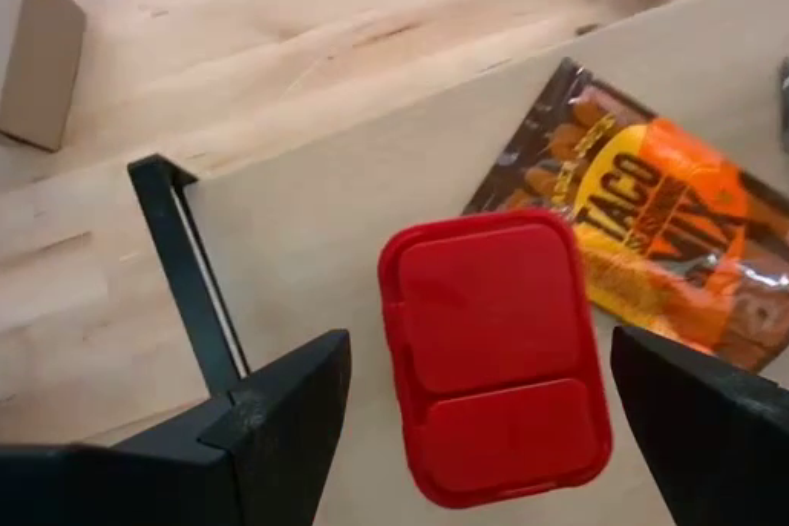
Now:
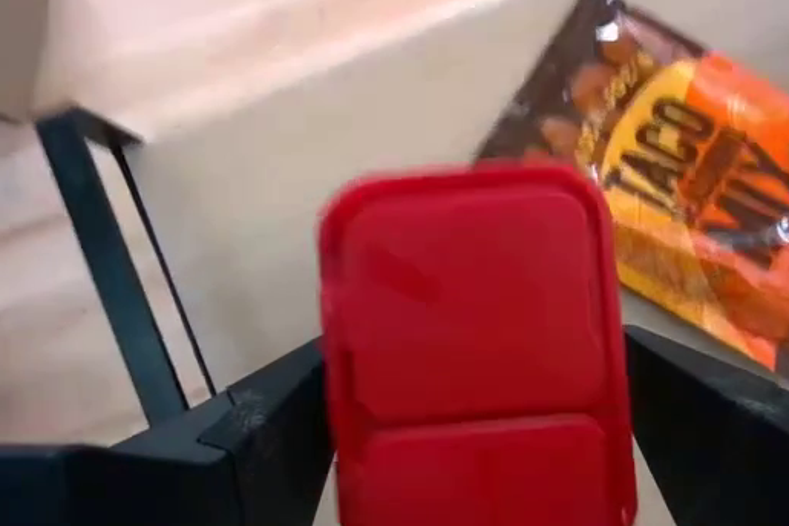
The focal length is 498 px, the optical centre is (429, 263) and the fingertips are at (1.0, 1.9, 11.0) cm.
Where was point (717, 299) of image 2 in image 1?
[663, 313]
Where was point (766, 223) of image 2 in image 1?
[700, 253]
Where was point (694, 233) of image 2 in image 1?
[645, 261]
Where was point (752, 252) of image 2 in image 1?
[690, 275]
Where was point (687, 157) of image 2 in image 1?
[639, 200]
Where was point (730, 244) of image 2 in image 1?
[672, 269]
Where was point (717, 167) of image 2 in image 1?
[663, 209]
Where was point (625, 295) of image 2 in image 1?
[594, 308]
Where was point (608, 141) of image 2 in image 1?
[579, 186]
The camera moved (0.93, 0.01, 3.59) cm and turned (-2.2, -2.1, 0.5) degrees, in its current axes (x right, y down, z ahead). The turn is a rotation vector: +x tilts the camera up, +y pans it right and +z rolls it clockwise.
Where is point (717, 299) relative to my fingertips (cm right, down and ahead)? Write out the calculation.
Same point in image 1: (663, 313)
Lens distortion: small
Without the rotation = (663, 313) rotated by (2.2, 2.1, -0.5) degrees = (685, 292)
Shift in x = 685 - 717 = -32 px
Pixels from centre = 685 - 429 = 256 px
Depth = (focal length × move right - pixels from centre × move ahead) / shift = (498 × 0.93 - 256 × 3.59) / (-32) = (463.14 - 919.04) / (-32) = -455.9 / (-32) = 14.2 cm
Right of the camera = (x - centre x) × depth / focal length = (717 - 429) × 14.2 / 498 = 8.2 cm
Down from the camera = (y - centre y) × depth / focal length = (299 - 263) × 14.2 / 498 = 1.0 cm
From the fingertips = (right, down, depth) - fingertips = (8.2, 1.0, 14.2) - (1.0, 1.9, 11.0) = (7.2, -0.9, 3.2) cm
If I closed now, would that point be between the fingertips? no
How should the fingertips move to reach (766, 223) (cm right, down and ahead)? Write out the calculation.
Same point in image 1: (700, 253)
Lens distortion: small
Without the rotation = (700, 253) rotated by (2.2, 2.1, -0.5) degrees = (724, 231)
Shift in x = 724 - 766 = -42 px
Pixels from centre = 724 - 429 = 295 px
Depth = (focal length × move right - pixels from centre × move ahead) / shift = (498 × 0.93 - 295 × 3.59) / (-42) = (463.14 - 1059.05) / (-42) = -595.91 / (-42) = 14.2 cm
Right of the camera = (x - centre x) × depth / focal length = (766 - 429) × 14.2 / 498 = 9.6 cm
Down from the camera = (y - centre y) × depth / focal length = (223 - 263) × 14.2 / 498 = -1.1 cm
From the fingertips = (right, down, depth) - fingertips = (9.6, -1.1, 14.2) - (1.0, 1.9, 11.0) = (8.6, -3.0, 3.2) cm
If I closed now, would that point be between the fingertips? no
